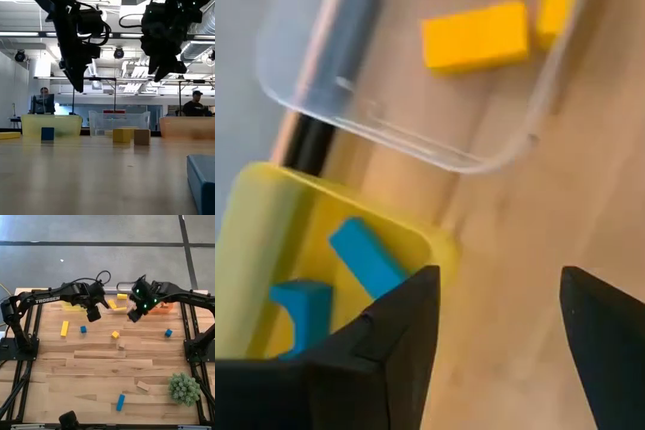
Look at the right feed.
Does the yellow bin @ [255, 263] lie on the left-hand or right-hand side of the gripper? Left
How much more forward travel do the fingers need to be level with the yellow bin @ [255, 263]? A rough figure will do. 5in
